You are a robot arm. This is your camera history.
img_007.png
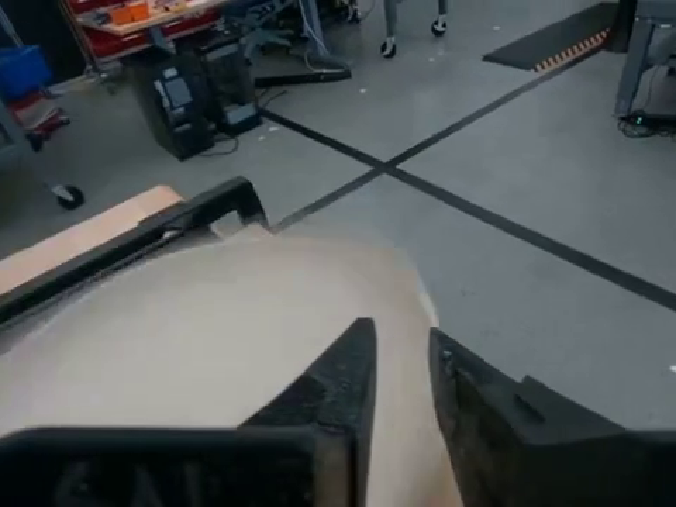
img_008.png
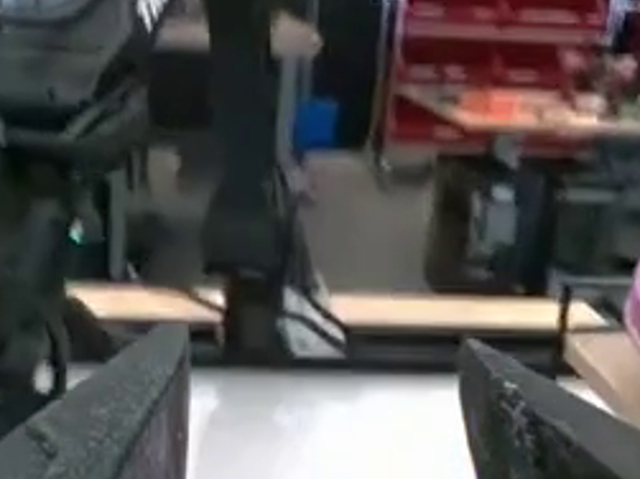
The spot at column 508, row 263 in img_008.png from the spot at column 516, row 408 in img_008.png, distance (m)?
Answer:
2.86 metres
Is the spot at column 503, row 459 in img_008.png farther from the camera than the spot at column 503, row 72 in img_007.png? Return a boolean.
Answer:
False
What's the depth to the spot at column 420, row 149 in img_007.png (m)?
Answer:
2.03 metres
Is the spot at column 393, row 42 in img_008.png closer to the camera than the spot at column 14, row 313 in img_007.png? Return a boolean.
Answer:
False
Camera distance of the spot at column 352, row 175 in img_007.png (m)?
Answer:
2.01 metres
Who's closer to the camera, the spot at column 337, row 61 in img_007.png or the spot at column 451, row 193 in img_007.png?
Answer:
The spot at column 451, row 193 in img_007.png
